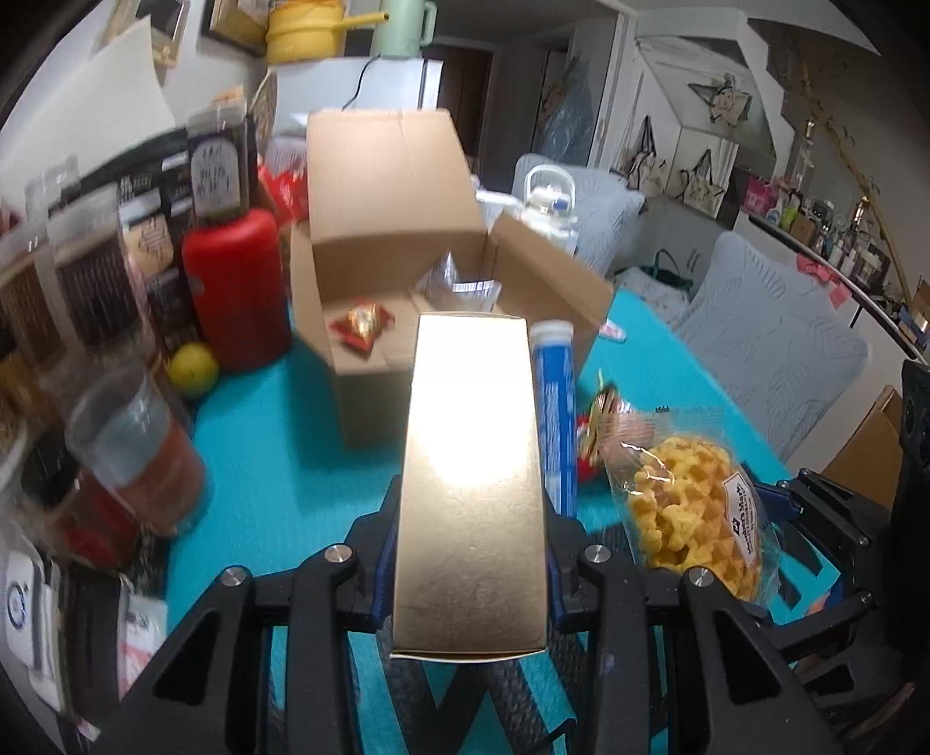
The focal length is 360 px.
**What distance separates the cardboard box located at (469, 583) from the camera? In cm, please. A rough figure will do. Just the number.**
7

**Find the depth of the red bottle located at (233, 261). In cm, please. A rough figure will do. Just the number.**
25

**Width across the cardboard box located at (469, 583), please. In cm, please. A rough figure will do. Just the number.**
3

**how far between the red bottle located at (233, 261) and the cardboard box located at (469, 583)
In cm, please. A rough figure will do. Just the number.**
31

